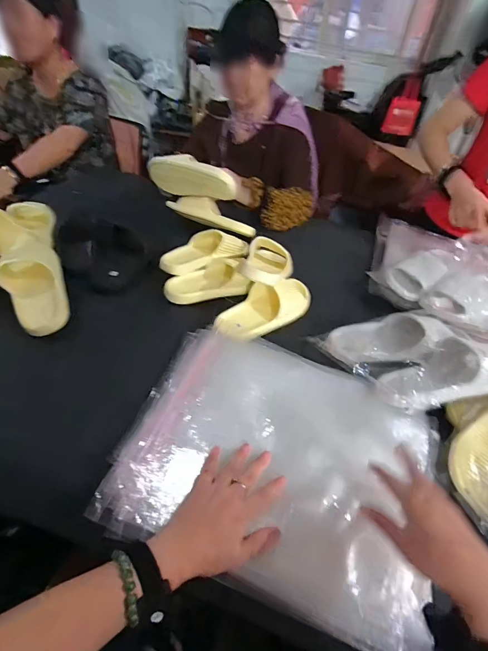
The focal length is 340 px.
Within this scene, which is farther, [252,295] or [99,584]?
[252,295]

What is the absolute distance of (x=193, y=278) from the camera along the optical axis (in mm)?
784

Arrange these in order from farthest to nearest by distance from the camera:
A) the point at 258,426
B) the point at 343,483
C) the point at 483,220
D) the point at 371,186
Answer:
the point at 371,186 → the point at 483,220 → the point at 258,426 → the point at 343,483

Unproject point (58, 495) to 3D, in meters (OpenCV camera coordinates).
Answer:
(-0.359, 0.329, 0.663)

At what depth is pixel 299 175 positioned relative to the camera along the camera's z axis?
3.559 feet

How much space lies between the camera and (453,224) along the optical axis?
0.861 metres

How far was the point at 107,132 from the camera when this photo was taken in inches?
53.37

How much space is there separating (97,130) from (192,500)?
1380mm

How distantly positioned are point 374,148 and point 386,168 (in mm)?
98

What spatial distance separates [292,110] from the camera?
102.3 centimetres

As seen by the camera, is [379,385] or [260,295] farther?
[260,295]

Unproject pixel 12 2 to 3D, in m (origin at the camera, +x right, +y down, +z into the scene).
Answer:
(-0.707, -0.986, 1.047)

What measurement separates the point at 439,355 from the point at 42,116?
5.055 feet

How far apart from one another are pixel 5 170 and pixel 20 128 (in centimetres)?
32.7

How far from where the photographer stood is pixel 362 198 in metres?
1.587

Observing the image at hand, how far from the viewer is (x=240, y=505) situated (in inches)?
17.59

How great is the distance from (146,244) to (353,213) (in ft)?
3.850

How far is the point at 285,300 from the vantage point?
703 mm

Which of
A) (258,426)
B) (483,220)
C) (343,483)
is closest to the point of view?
(343,483)

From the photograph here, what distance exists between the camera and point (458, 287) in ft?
2.407

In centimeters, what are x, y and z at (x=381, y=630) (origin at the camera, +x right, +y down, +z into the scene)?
(15.1, 33.5, 37.7)

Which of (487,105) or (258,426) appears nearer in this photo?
(258,426)
